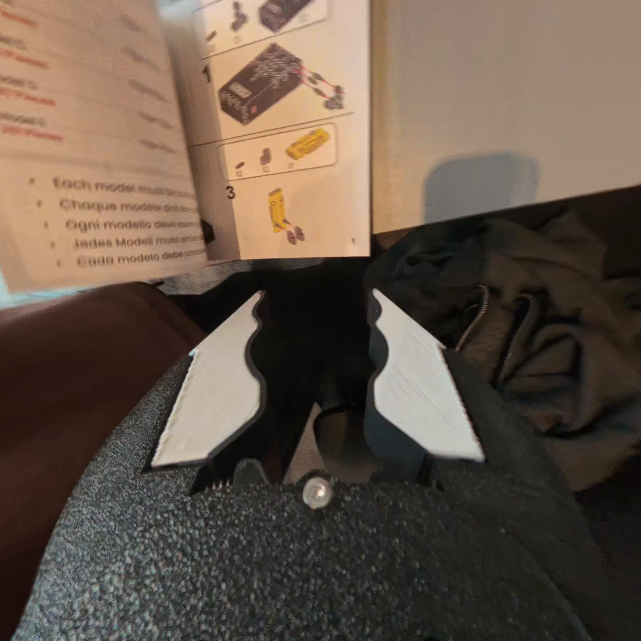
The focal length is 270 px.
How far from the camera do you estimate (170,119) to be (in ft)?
0.448

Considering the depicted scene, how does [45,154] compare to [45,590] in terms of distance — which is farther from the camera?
[45,154]

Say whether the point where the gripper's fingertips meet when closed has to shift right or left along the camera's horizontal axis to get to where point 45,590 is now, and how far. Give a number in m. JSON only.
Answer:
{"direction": "left", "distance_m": 0.043}

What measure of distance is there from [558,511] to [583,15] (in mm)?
164

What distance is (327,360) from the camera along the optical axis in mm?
398

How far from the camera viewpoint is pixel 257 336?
0.328ft

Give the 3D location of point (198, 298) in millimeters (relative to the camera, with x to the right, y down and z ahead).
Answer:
(-120, -22, 265)

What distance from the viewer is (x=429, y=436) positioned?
0.066 m

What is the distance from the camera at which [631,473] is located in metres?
0.297

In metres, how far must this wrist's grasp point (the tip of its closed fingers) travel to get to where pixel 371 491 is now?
0.112

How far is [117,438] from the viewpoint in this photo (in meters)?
0.065

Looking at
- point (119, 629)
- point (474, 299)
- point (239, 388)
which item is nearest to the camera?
point (119, 629)

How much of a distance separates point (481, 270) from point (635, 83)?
0.249 m

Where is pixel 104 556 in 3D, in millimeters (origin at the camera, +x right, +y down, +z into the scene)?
(-37, 41, 46)

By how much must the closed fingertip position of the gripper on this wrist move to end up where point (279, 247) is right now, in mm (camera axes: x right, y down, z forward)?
(-25, -32, 15)

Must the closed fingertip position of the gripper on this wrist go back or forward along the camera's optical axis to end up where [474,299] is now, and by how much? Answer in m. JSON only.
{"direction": "forward", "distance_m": 0.226}

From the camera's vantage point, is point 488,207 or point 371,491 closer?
point 371,491

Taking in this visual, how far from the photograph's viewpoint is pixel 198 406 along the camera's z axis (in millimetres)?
73

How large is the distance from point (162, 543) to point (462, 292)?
412 mm

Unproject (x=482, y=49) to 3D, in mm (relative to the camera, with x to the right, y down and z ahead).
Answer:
(66, -111, 110)

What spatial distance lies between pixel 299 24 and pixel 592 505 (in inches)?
20.40

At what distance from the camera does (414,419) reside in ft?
0.231

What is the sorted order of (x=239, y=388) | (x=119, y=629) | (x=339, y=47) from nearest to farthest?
1. (x=119, y=629)
2. (x=239, y=388)
3. (x=339, y=47)

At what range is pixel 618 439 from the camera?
9.85 inches

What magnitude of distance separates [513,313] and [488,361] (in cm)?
7.0

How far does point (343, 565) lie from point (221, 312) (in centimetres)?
24.3

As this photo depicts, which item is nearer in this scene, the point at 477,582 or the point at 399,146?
the point at 477,582
